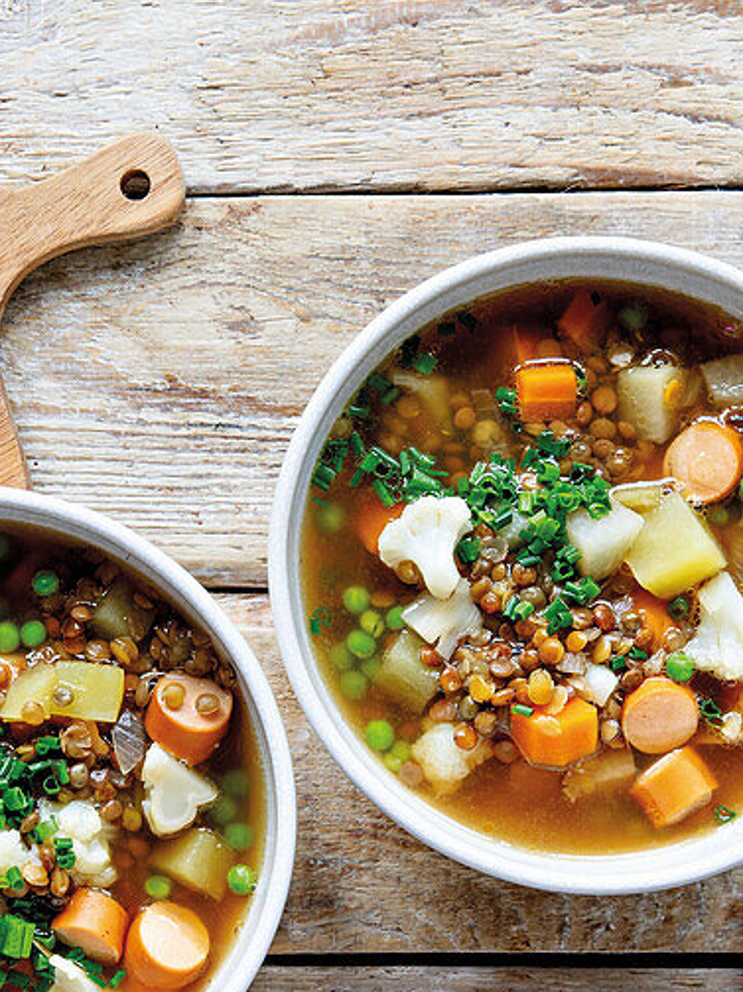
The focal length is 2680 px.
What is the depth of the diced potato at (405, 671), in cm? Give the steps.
Edge pixels: (383, 651), (437, 691)
True span: about 1.8 cm
Span in pixels = sqrt((437 - 383)^2 + (691 - 651)^2) = 67 px
Distance from the camera = focal length * true span / span in pixels = 2680 * 1.8 / 67 = 72.0 cm
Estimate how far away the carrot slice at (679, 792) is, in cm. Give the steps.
Edge pixels: (641, 808), (706, 765)
True span: about 2.1 cm
Span in pixels = sqrt((706 - 641)^2 + (808 - 765)^2) = 78 px
Distance from the camera = focal length * true span / span in pixels = 2680 * 2.1 / 78 = 72.2 cm
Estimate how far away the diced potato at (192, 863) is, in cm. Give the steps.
Edge pixels: (150, 854), (228, 888)
True span: about 2.3 cm
Span in pixels = sqrt((228 - 150)^2 + (888 - 854)^2) = 85 px
Distance from the camera = focal length * true span / span in pixels = 2680 * 2.3 / 85 = 72.5 cm
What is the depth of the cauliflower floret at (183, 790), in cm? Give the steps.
Edge pixels: (146, 752), (215, 800)
True span: about 2.3 cm
Span in pixels = sqrt((215 - 146)^2 + (800 - 752)^2) = 84 px
Distance from the camera = focal length * true span / span in pixels = 2680 * 2.3 / 84 = 73.4 cm
